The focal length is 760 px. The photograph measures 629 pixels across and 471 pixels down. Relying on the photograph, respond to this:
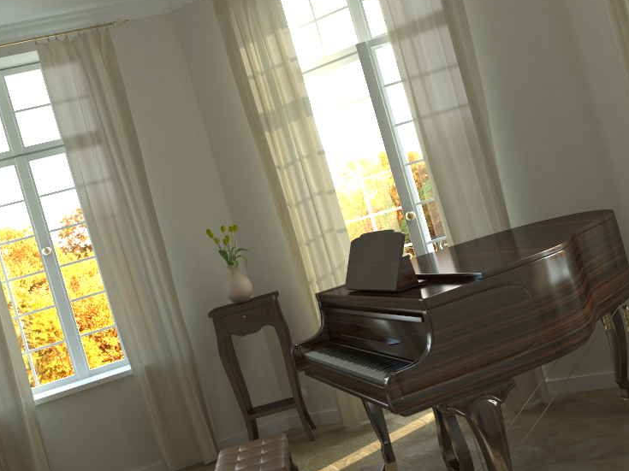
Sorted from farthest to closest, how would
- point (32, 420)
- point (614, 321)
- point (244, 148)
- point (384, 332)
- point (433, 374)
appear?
point (244, 148), point (32, 420), point (614, 321), point (384, 332), point (433, 374)

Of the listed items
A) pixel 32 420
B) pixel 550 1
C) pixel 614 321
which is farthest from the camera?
pixel 32 420

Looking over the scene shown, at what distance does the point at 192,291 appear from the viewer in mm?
5977

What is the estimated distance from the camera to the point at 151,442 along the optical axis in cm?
582

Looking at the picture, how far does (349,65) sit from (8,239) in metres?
2.98

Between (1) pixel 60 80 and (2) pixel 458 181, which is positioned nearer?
(2) pixel 458 181

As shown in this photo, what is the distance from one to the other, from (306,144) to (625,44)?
2269mm

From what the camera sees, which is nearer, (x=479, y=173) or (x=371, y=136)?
(x=479, y=173)

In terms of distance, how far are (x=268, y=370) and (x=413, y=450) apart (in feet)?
5.43

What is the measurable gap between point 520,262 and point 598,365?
217 centimetres

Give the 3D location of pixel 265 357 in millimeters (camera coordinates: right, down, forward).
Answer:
(-395, 987, 6115)

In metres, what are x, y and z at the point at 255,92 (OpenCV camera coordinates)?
(-0.44, -1.06, 5.63)

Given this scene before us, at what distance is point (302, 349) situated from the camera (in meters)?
4.40

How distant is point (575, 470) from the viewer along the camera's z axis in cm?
386

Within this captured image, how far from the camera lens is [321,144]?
5453 mm

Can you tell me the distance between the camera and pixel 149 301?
18.7 feet

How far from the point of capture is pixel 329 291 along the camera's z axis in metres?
4.38

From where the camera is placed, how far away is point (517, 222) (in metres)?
5.09

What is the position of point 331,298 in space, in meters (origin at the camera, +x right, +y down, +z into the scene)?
(0.09, 0.35, 4.23)

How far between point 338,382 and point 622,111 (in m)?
2.35

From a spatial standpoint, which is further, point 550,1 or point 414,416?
point 414,416

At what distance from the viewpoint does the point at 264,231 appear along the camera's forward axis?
598 cm

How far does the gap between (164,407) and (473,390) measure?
3.25m
